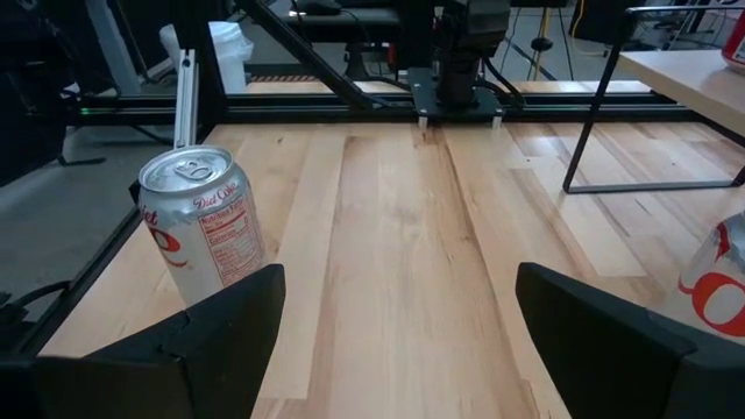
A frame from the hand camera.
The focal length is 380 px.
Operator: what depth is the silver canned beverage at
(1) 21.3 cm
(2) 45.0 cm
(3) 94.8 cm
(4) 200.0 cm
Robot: 1
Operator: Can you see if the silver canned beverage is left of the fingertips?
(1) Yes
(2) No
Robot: 1
